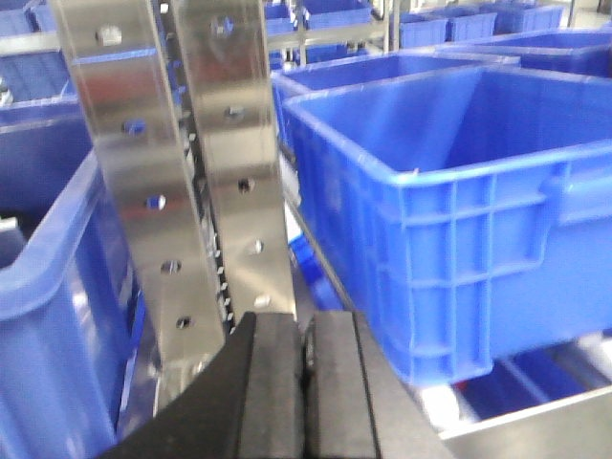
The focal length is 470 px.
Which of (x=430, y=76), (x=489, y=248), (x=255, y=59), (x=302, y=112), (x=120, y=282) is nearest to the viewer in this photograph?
(x=255, y=59)

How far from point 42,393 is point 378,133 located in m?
0.562

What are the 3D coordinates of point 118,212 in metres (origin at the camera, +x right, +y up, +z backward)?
(-0.110, -0.002, -0.298)

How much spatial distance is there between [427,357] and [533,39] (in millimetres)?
1049

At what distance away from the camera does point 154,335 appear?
0.368 m

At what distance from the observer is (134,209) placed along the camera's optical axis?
0.984 ft

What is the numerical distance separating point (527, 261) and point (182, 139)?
25.5 cm

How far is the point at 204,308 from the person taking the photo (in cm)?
35.2

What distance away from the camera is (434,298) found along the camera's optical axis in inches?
13.44

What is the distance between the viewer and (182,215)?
1.017 feet

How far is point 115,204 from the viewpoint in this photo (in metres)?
0.296

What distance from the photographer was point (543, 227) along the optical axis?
33.1 cm

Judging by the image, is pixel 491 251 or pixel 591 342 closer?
pixel 491 251

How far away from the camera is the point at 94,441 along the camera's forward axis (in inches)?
11.33

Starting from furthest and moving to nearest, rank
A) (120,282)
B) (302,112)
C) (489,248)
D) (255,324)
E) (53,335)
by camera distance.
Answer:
(302,112) → (120,282) → (489,248) → (53,335) → (255,324)

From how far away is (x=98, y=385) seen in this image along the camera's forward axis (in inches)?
11.17

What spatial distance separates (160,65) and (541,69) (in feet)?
2.427

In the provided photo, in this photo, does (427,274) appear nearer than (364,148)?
Yes

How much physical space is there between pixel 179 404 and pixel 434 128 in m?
0.701

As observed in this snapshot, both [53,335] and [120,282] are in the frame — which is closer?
[53,335]

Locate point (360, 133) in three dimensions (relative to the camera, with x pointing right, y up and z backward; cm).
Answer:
(9.9, 11.2, -70.2)

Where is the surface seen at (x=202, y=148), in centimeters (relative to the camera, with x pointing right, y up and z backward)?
(-5.9, 3.9, -30.5)

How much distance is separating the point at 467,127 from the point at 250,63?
536mm
